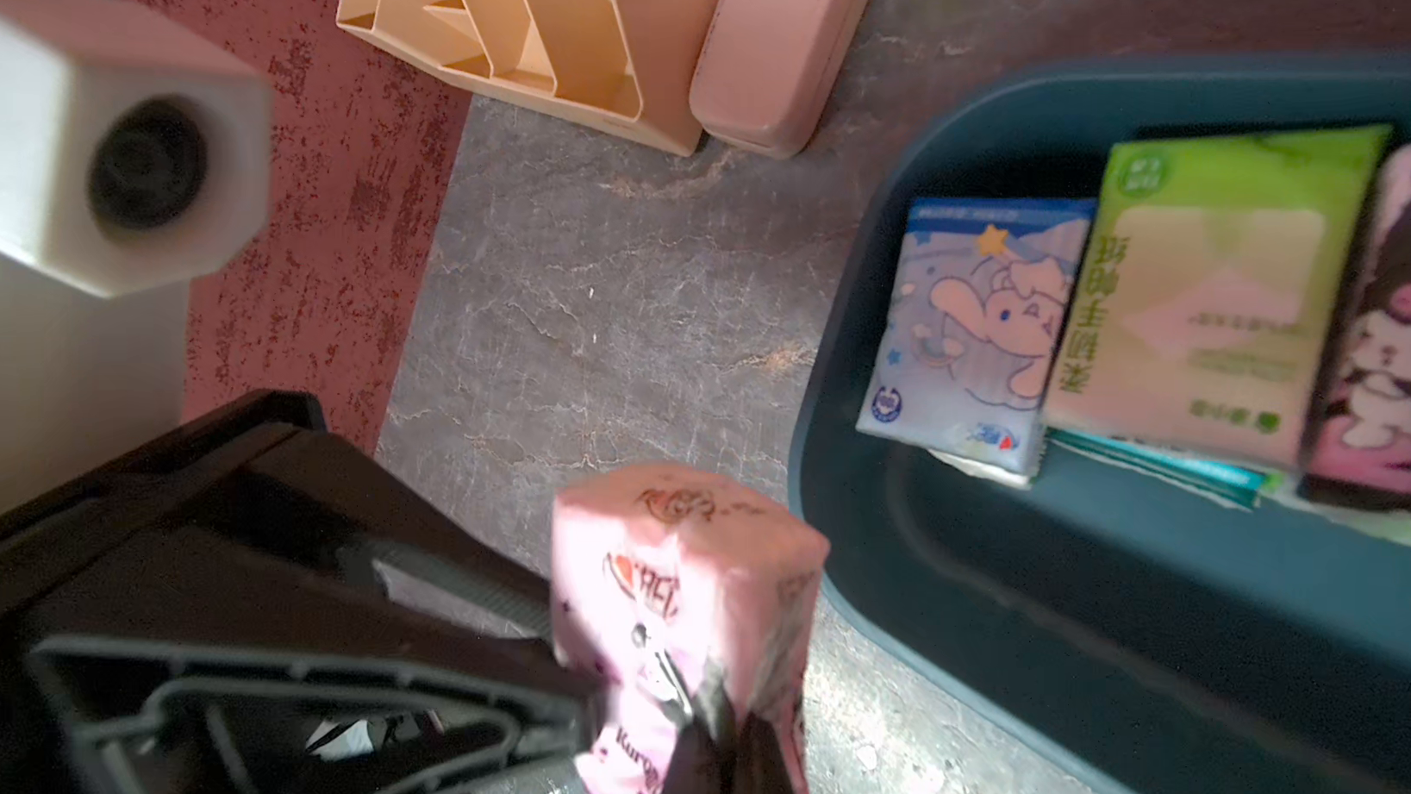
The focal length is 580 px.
<question>For my lab report, what is the width of the blue pocket tissue pack near 989,253?</question>
<answer>It measures about 4.8cm.</answer>
<question>Estimate depth: the pink pack near 684,565.</question>
<answer>Depth: 8.9cm.</answer>
<question>Tell me the distance between the camera and the blue pocket tissue pack near 989,253.</question>
<answer>About 17.1cm from the camera.</answer>
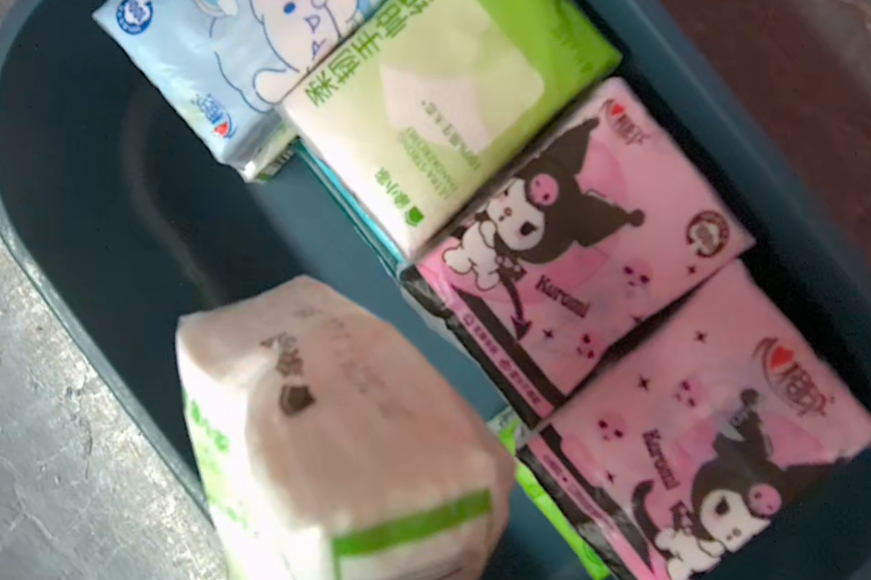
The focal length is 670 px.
<question>For my lab report, what is the width of the pink case near 715,426?</question>
<answer>It measures about 7.1cm.</answer>
<question>Estimate depth: the light green pack near 475,52.</question>
<answer>Depth: 17.1cm.</answer>
<question>Tell me the distance between the camera and the pink case near 715,426.</question>
<answer>About 16.8cm from the camera.</answer>
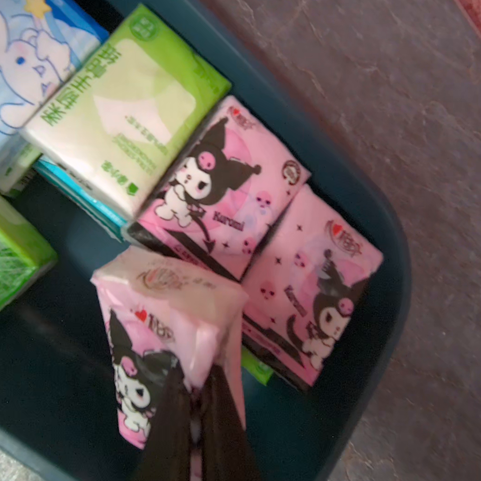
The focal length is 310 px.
<question>Estimate depth: the dark teal storage box.</question>
<answer>Depth: 12.9cm.</answer>
<question>Tell me the distance between the camera and the pink case near 313,268.</question>
<answer>About 14.3cm from the camera.</answer>
